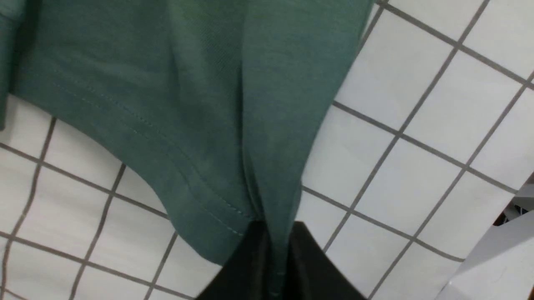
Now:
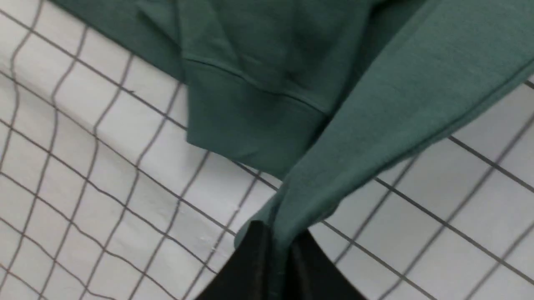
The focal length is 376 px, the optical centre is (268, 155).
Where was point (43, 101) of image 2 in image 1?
out of view
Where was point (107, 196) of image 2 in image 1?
out of view
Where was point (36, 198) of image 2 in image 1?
out of view
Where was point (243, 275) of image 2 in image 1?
on the gripper
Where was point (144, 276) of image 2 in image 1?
out of view
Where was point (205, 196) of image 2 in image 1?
out of view
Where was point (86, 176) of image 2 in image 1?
out of view
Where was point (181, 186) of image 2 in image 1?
out of view
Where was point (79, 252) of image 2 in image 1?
out of view
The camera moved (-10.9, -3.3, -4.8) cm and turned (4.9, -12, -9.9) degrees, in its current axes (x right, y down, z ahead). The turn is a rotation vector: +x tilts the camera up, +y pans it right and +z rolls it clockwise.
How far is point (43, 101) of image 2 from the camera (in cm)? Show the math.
In image 1: out of view, so can't triangulate
Depth: about 30.1 cm
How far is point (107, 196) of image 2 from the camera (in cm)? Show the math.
In image 1: out of view, so can't triangulate
Depth: about 31.0 cm
